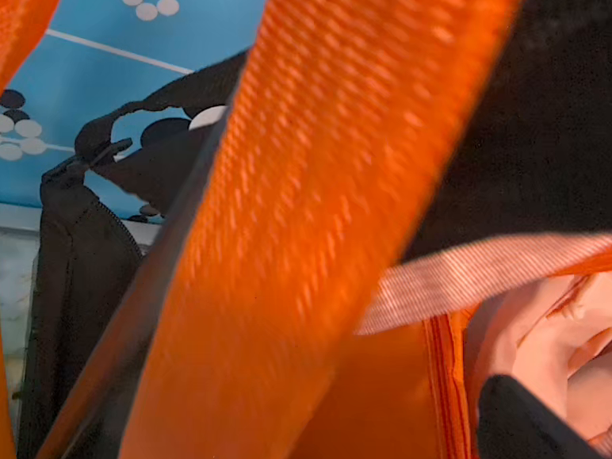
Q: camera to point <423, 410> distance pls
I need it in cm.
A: Estimated at 38.5 centimetres.
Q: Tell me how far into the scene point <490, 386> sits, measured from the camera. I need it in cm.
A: 9.7 centimetres or so.
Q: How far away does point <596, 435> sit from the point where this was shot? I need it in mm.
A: Around 339 millimetres.
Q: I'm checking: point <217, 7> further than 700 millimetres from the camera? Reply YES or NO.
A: NO
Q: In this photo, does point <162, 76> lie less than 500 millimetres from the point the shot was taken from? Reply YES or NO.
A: YES
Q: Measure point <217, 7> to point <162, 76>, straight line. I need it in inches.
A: They're about 2.8 inches apart.
